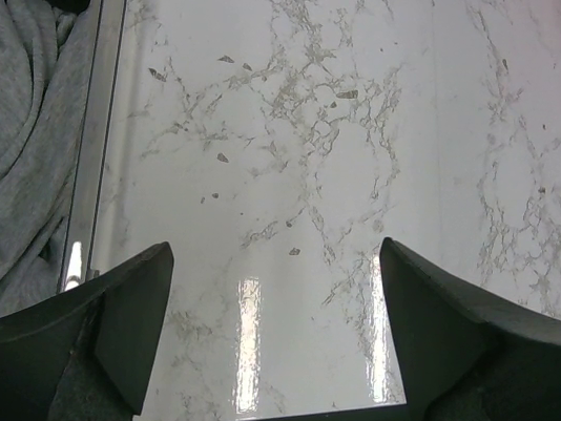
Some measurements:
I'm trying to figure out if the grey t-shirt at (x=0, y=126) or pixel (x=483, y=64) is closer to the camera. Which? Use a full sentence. Out of the grey t-shirt at (x=0, y=126) and pixel (x=483, y=64), closest to the camera is the grey t-shirt at (x=0, y=126).
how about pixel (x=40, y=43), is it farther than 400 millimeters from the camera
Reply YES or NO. NO
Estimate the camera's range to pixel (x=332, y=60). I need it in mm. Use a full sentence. In camera coordinates, pixel (x=332, y=60) has a depth of 408 millimeters.
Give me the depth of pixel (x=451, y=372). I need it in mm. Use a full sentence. From where the picture was taken, pixel (x=451, y=372) is about 89 millimeters away.
